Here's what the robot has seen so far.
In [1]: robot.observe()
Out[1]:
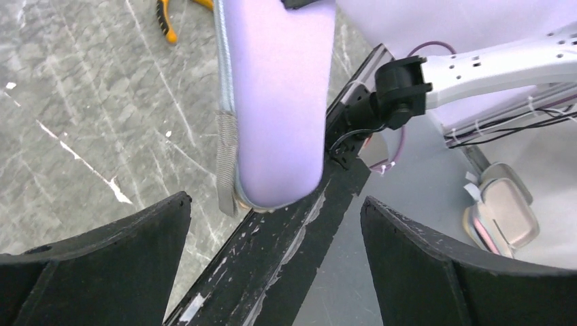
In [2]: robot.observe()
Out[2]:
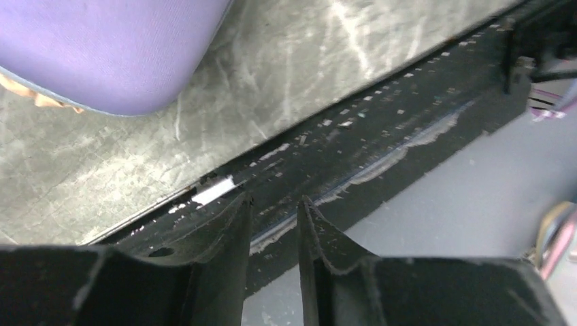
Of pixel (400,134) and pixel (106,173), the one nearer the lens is pixel (106,173).
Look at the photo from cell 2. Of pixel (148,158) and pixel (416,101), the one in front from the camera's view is pixel (148,158).
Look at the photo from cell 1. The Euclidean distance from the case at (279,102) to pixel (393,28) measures 61.5 cm.
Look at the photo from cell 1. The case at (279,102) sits 17.7 cm from the camera.
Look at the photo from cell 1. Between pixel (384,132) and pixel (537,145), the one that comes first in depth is pixel (384,132).
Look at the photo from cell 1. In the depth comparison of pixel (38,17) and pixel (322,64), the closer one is pixel (322,64).
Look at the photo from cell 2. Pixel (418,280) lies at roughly 3.4 cm from the camera.
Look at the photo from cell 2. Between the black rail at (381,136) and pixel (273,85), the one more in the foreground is pixel (273,85).
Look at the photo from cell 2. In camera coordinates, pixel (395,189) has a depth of 28.5 cm.
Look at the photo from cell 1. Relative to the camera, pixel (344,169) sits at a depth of 48.7 cm.
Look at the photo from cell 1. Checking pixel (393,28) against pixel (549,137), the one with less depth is pixel (393,28).
